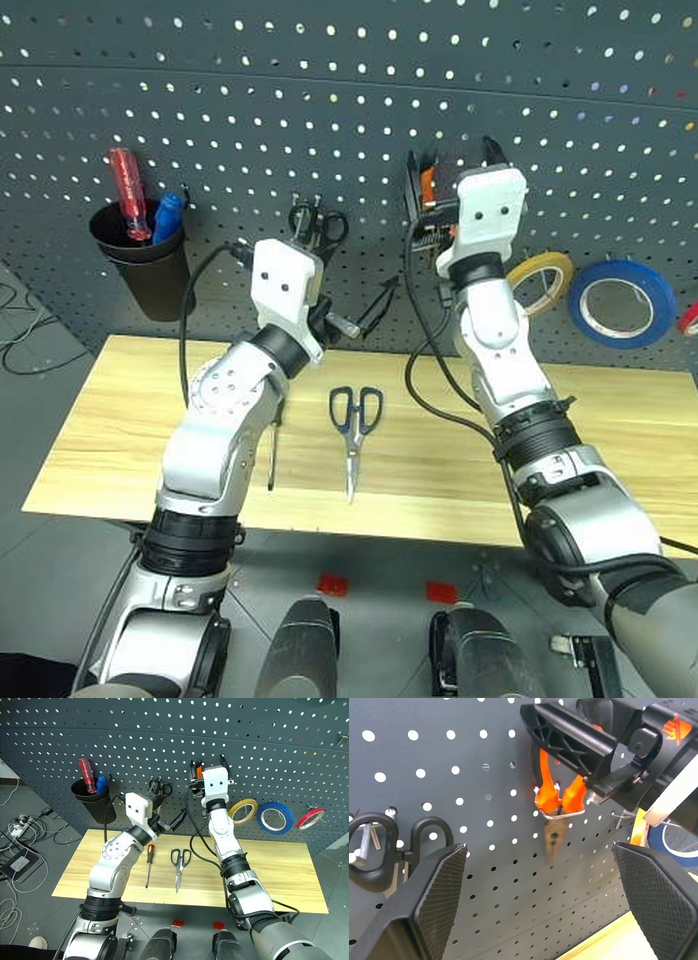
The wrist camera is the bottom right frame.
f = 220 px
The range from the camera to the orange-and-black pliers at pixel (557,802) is 0.189 m.
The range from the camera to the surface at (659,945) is 0.071 m.
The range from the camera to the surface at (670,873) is 0.069 m.
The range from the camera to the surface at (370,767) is 0.129 m.
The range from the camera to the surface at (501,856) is 0.202 m.
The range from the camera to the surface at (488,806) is 0.177 m.
